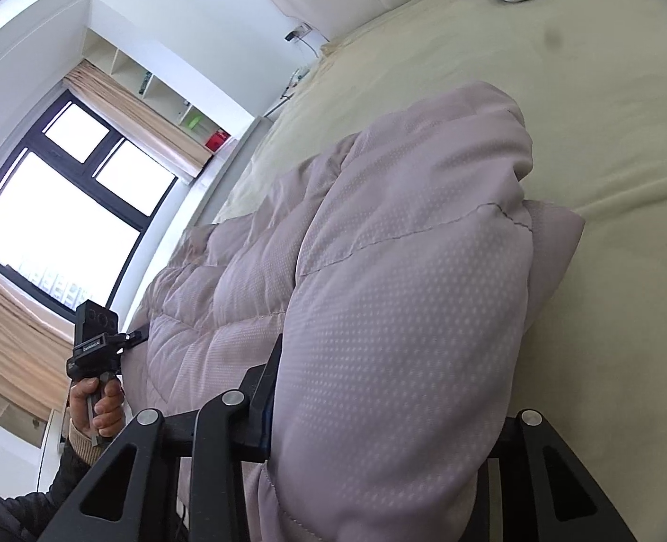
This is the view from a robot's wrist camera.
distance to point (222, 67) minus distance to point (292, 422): 1356 millimetres
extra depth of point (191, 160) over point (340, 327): 1880 millimetres
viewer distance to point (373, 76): 536 millimetres
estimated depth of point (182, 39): 1204 millimetres
